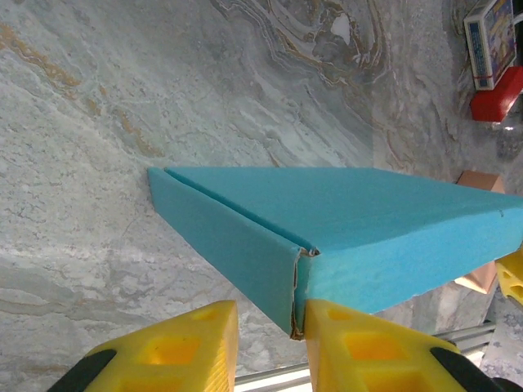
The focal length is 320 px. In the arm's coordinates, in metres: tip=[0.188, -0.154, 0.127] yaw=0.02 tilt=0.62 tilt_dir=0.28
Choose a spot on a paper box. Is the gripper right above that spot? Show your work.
Paper box: pixel (480, 279)
Where the gripper would land: (263, 310)
Offset right in the image ≈ 0.401 m
Offset up in the image ≈ -0.173 m (measured in the arm's xy plane; from this camera angle, the point appears above the landing spot)
Image right, in the arm's axes = (cos(yaw), sin(yaw)) = (cos(0.02), sin(0.02)) = (1.000, 0.020)
Image up, in the arm's axes = (-sin(yaw), cos(yaw)) = (-0.020, 1.000)
Move = offset right × image right + offset up × image up = 0.401 × (1.000, 0.020) + (-0.173) × (-0.020, 1.000) = (0.404, -0.165) m
New position = tip + move = (0.188, -0.154) + (0.404, -0.165) = (0.592, -0.319) m
Length of the move = √(0.404² + (-0.165)²) = 0.436 m
Lined up (within 0.02 m)? 0.436 ≥ 0.02, so no
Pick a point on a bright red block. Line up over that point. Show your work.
Bright red block: pixel (491, 106)
Where the gripper would land: (263, 310)
Offset right in the image ≈ 0.377 m
Offset up in the image ≈ 0.050 m
Image right, in the arm's axes = (cos(yaw), sin(yaw)) = (cos(0.02), sin(0.02)) = (1.000, 0.020)
Image up, in the arm's axes = (-sin(yaw), cos(yaw)) = (-0.020, 1.000)
Move = offset right × image right + offset up × image up = 0.377 × (1.000, 0.020) + 0.050 × (-0.020, 1.000) = (0.376, 0.058) m
New position = tip + move = (0.188, -0.154) + (0.376, 0.058) = (0.564, -0.096) m
Length of the move = √(0.376² + 0.058²) = 0.380 m
Lined up before the move (within 0.02 m)? 0.380 ≥ 0.02, so no
